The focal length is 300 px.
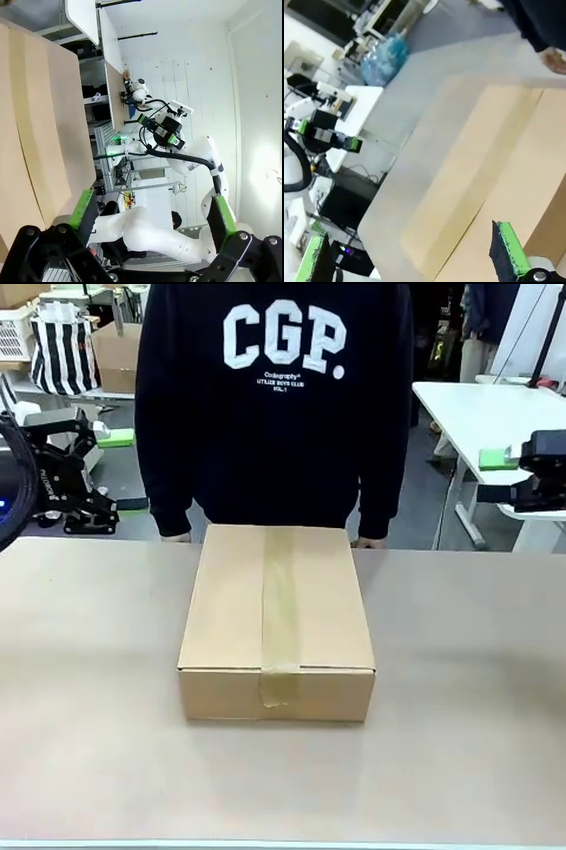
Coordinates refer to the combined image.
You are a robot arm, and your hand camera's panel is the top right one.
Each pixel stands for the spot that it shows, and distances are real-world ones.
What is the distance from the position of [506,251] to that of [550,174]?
0.886 ft

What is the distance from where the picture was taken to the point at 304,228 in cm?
161.0

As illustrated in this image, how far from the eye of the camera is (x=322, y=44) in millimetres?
4711

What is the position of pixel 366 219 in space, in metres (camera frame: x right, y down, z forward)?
(-0.190, 0.252, 0.933)

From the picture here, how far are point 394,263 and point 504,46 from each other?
2201 millimetres

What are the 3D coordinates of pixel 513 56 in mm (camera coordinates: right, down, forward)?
(708, -676, 2259)

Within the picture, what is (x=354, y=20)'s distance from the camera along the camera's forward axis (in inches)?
192.14

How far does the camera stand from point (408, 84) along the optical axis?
12.170ft

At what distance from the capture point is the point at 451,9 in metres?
3.961

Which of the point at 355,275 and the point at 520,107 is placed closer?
the point at 520,107

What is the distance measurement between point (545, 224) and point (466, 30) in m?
3.165

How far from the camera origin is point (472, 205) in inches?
17.32

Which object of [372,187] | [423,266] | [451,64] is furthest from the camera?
[451,64]

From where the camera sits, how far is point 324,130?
0.579m

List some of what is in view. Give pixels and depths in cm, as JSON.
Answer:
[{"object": "box", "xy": [505, 185], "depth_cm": 40.7}]

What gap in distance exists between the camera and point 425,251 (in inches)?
18.14

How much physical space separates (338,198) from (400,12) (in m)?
3.729

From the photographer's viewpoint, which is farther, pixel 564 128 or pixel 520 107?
pixel 520 107
